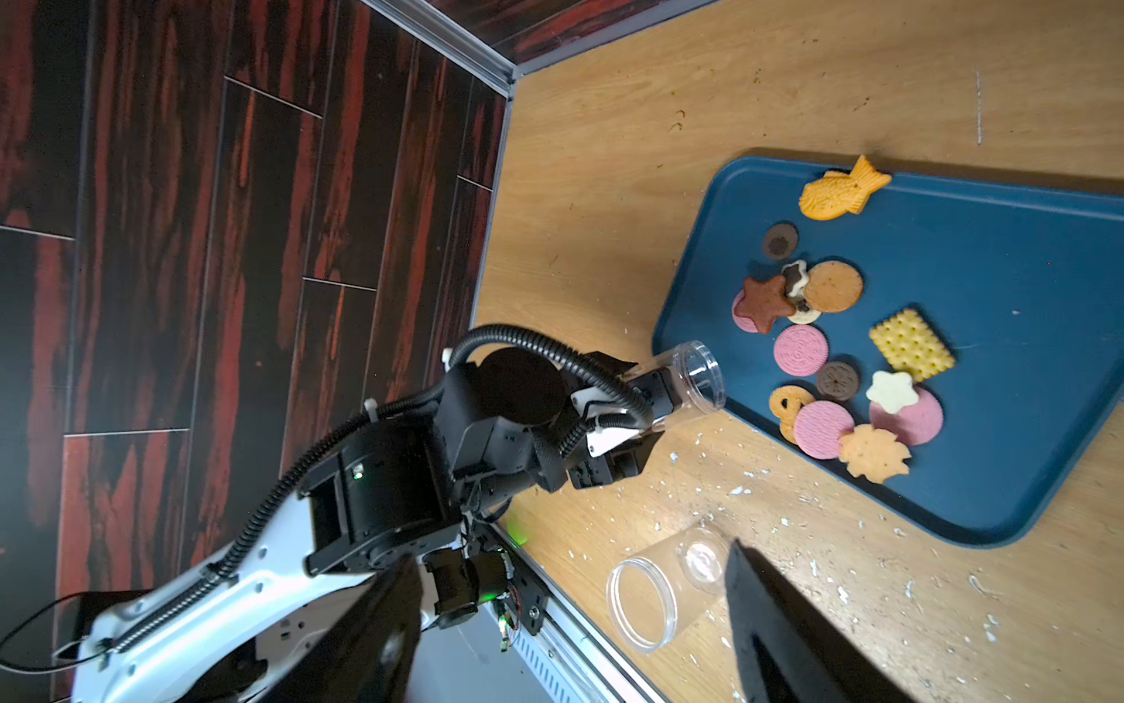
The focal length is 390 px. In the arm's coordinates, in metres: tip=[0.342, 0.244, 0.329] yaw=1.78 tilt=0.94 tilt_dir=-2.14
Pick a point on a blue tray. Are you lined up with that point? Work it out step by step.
Blue tray: at (1035, 304)
Spot straight below the gripper: (843, 461)
Error right in the picture ~ 0.110 m
Error up in the picture ~ 0.100 m
Picture right, in the arm's axes = (cos(yaw), sin(yaw)) = (cos(1.78), sin(1.78)) = (-0.208, 0.978)
Picture up, in the arm's axes = (-sin(yaw), cos(yaw)) = (-0.978, -0.208)
Move = error right * picture right + error up * picture up = 0.110 * (-0.208, 0.978) + 0.100 * (-0.978, -0.208) = (-0.121, 0.087) m
Target = tip + move = (0.342, 0.244) + (-0.121, 0.087) = (0.221, 0.331) m
Distance to move = sqrt((-0.121)**2 + 0.087**2) = 0.149 m
Lined up (within 0.02 m)? 0.149 >= 0.02, so no
